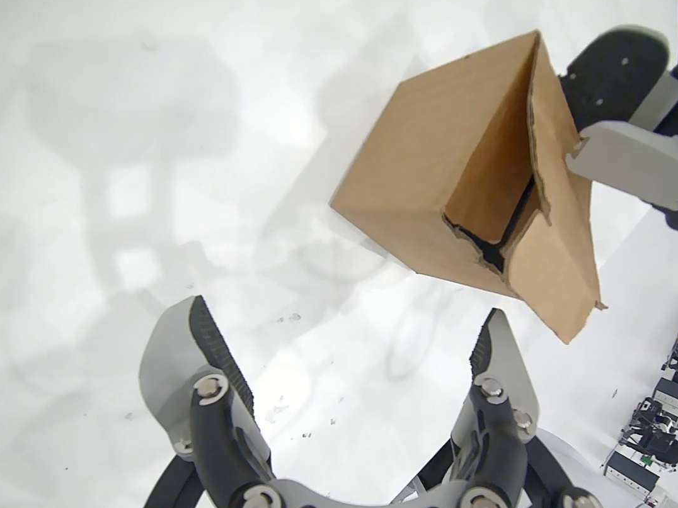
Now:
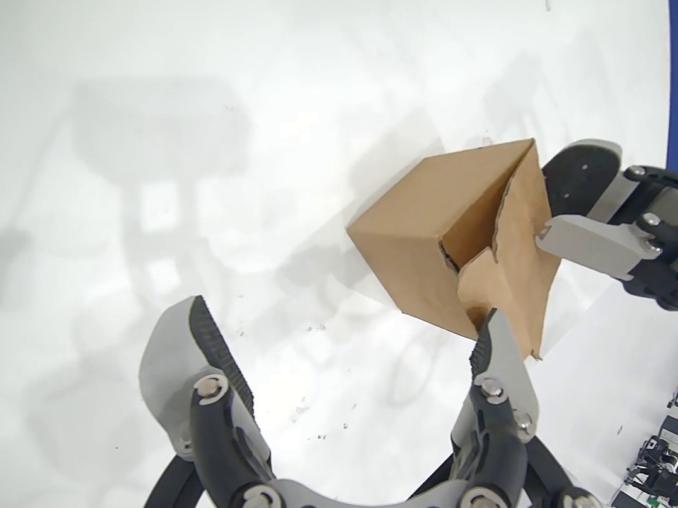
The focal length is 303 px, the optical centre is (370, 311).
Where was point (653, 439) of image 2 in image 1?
[647, 400]
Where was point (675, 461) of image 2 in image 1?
[669, 421]
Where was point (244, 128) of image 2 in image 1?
[189, 59]
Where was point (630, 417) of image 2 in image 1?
[625, 381]
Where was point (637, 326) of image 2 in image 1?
[635, 291]
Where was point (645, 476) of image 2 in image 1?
[639, 437]
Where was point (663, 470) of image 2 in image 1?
[657, 430]
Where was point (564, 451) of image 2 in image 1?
[561, 415]
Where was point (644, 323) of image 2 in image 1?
[641, 288]
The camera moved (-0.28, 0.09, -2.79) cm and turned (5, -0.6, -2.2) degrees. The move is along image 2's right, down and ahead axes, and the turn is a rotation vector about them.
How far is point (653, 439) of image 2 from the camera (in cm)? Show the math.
In image 1: (647, 400)
Lens distortion: too large to triangulate
Depth ≈ 457.9 cm
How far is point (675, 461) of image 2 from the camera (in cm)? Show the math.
In image 1: (669, 421)
Lens distortion: too large to triangulate
Depth ≈ 436.2 cm
